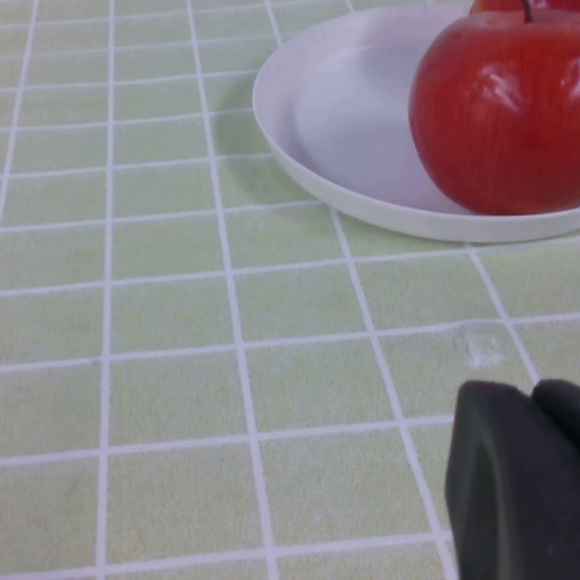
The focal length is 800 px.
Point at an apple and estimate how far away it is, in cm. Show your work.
Location: (526, 97)
Edges: (482, 213), (560, 11)
Size in the image = √((560 - 482)² + (213 - 11)²) = 217 px
Actual size ≈ 8.1 cm
Distance = focal length · actual size / size in the image = 800 · 8.1 / 217 = 29.9 cm
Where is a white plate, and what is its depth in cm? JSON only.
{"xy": [330, 93], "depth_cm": 40.9}
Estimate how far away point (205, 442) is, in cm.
25.9
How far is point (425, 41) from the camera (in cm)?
43.6
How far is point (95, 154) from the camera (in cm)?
38.5
